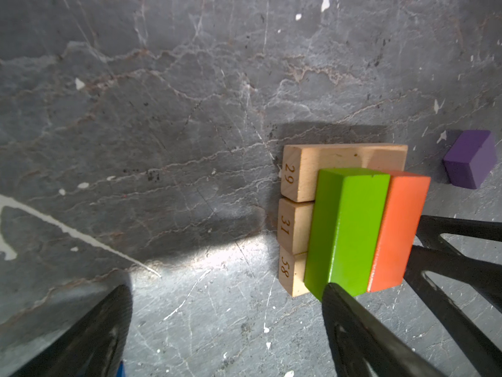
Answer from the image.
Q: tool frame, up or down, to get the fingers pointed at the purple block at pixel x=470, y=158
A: Up
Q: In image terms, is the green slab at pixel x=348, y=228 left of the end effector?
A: No
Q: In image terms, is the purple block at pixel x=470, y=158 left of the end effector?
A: No
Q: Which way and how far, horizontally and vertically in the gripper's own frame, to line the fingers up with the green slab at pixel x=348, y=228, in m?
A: 0.055 m to the right, then 0.025 m up
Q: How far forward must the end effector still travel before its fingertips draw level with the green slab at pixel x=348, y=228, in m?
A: 0.014 m
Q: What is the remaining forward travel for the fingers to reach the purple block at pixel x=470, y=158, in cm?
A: 7.5 cm
